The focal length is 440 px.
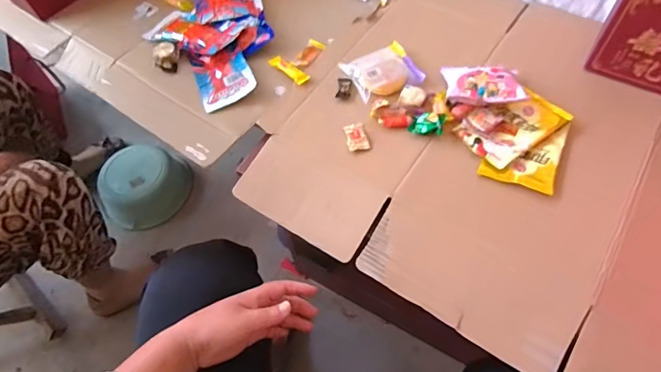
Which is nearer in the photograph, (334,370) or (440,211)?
(440,211)

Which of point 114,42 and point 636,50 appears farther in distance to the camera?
point 114,42

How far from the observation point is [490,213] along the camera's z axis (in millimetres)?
597

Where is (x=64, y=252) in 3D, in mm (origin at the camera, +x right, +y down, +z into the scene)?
(-455, 113, 747)

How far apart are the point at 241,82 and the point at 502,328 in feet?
1.771

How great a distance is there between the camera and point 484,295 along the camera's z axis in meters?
0.544

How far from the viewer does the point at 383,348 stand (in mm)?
993

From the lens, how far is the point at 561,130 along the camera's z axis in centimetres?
65.1

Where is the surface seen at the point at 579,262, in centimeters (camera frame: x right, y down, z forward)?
(31.0, 9.5, 54.4)

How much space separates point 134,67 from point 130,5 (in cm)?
19.1

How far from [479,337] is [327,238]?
0.760ft

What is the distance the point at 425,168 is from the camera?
63.6 centimetres

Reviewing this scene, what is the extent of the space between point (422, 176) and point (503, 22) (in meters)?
0.378

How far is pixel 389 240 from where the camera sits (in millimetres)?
600

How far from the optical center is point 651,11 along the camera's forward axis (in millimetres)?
610

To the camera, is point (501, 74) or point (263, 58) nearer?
point (501, 74)

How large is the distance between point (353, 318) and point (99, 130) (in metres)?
0.937

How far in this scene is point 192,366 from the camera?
1.561 ft

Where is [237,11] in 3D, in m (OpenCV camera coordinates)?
(-0.175, -0.326, 0.819)

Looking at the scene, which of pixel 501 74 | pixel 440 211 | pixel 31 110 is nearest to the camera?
pixel 440 211

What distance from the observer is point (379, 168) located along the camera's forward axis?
648 mm

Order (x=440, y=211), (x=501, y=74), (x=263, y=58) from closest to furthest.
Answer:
(x=440, y=211) → (x=501, y=74) → (x=263, y=58)

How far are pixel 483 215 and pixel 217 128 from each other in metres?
0.430
